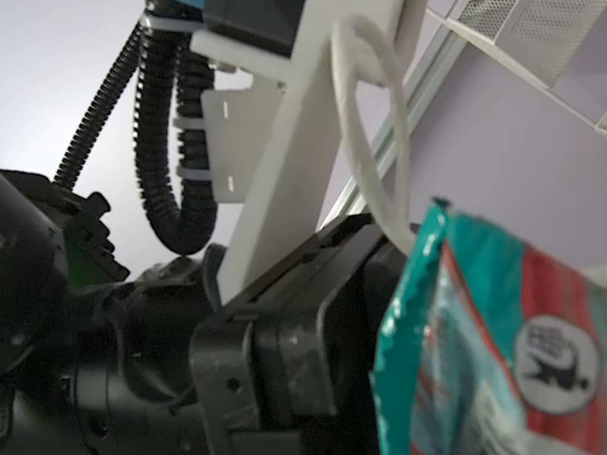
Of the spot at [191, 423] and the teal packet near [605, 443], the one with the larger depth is the spot at [191, 423].
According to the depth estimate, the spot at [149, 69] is 157 millimeters from the camera.
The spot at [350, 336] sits 119 millimeters from the camera.
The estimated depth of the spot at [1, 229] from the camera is 141 millimeters.
